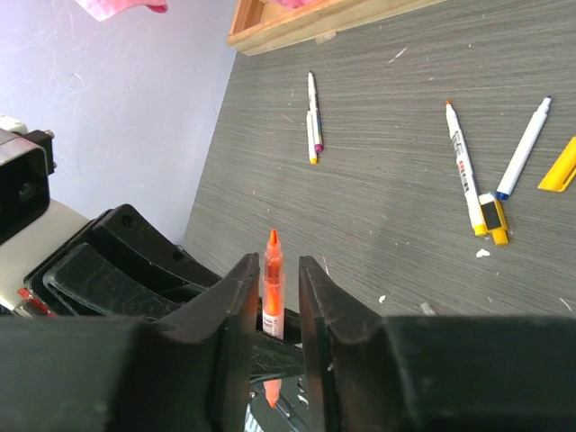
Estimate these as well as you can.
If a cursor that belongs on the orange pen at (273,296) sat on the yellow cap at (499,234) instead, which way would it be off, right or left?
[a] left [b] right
b
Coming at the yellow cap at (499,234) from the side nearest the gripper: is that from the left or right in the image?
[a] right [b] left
b
